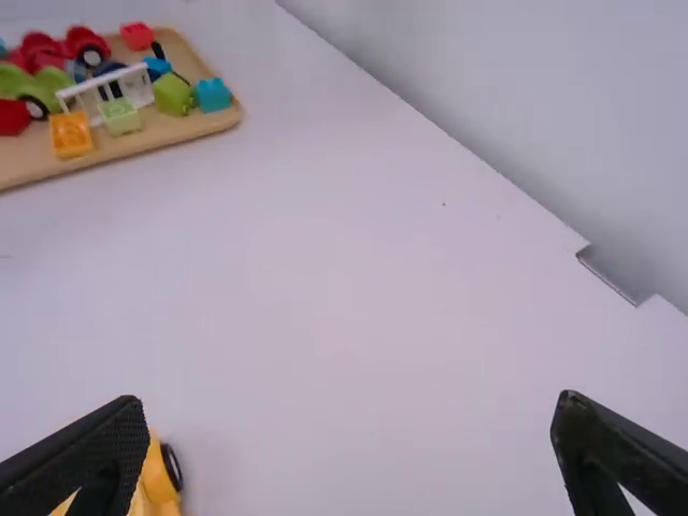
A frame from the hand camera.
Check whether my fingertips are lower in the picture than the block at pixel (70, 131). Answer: Yes
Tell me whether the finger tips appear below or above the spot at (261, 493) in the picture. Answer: Above
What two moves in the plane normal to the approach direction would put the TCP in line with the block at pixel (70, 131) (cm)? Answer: Left: 26.6 centimetres, up: 1.1 centimetres
